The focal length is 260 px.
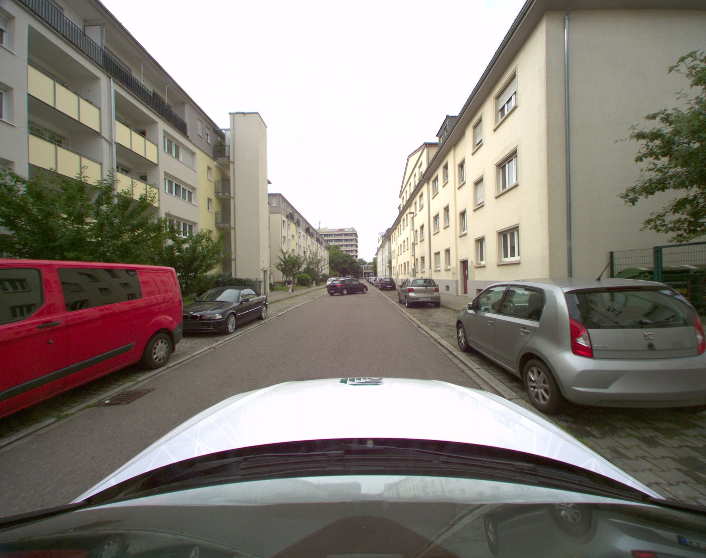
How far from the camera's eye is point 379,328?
307 inches

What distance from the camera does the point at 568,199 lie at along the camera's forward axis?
28.7ft

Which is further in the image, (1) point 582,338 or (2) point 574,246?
(2) point 574,246

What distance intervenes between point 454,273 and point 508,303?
1458 centimetres

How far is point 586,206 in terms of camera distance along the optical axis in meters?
8.83

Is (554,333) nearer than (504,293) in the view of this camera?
Yes

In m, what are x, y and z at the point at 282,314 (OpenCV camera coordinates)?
(-3.51, 1.67, 12.23)

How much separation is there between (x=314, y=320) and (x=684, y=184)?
1016 centimetres

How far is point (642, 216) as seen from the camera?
878cm

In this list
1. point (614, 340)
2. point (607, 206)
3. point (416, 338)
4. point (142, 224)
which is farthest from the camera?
point (142, 224)

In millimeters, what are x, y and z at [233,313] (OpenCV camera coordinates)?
(-3815, 1087, 8076)

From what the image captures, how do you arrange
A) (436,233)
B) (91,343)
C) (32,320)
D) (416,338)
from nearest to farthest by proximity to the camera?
(32,320), (91,343), (416,338), (436,233)

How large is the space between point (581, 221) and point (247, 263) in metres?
22.7

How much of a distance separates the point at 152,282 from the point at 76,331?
5.18ft

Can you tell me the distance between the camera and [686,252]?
8.77 meters

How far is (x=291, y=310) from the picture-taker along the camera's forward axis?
1363 centimetres

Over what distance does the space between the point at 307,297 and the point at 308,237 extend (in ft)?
150

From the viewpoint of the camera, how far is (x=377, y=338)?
6579 millimetres

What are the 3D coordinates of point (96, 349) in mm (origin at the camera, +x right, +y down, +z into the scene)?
(-3693, 1007, 3735)

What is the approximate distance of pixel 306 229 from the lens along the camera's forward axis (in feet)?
206

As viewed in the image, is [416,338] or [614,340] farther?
[416,338]

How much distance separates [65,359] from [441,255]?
20.4 meters

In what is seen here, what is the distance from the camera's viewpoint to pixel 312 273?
5308 cm
